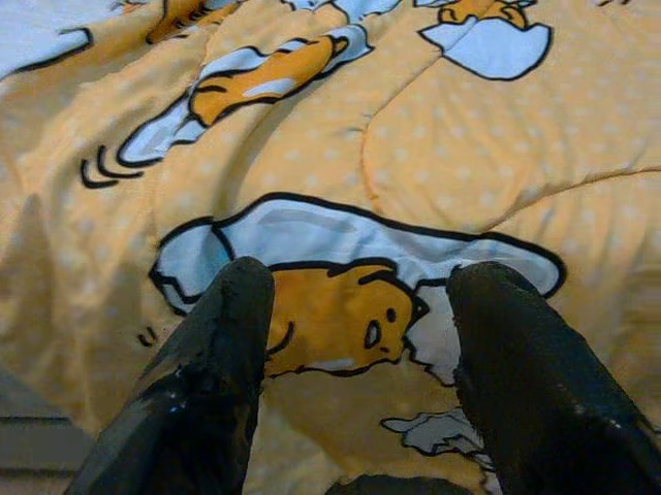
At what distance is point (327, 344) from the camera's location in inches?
12.54

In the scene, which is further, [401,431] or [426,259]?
[401,431]

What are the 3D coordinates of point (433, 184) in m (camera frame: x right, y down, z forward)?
(0.071, -0.041, 0.286)

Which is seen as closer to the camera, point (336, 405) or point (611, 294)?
point (611, 294)

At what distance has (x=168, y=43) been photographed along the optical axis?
0.419 meters

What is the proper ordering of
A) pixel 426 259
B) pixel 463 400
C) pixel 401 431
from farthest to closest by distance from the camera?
pixel 401 431
pixel 426 259
pixel 463 400

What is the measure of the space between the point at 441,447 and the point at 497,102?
37.2 cm

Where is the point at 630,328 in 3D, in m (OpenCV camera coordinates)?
(0.215, 0.060, 0.299)

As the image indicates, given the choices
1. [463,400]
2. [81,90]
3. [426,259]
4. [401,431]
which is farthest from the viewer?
[401,431]

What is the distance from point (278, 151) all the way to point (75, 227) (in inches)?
5.90

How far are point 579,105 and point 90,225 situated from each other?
1.263ft

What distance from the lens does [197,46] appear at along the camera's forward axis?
16.39 inches

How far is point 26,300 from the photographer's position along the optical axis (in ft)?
1.017

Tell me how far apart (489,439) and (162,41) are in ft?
1.533

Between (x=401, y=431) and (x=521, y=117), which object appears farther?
(x=401, y=431)

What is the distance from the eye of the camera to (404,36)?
42.0cm

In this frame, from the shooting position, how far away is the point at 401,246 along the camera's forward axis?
0.918ft

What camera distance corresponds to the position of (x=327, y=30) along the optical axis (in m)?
0.433

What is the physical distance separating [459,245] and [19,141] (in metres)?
0.338

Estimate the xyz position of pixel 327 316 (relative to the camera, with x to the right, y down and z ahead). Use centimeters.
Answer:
(-0.1, 5.2, 30.1)

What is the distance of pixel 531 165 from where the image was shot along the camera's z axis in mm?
300

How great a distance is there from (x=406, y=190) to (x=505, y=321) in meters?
0.214

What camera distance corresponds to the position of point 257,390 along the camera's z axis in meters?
0.073
